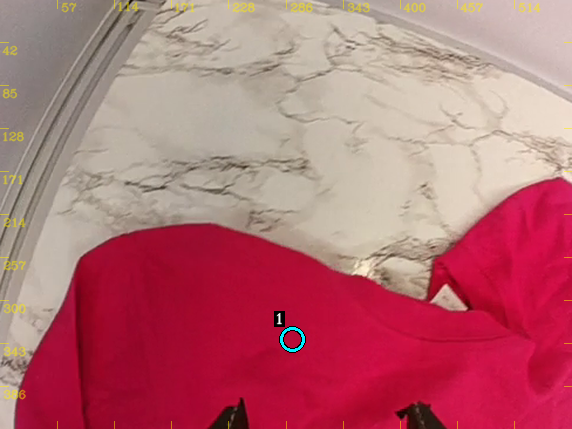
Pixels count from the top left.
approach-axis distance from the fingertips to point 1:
4in.
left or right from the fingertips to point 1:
Left.
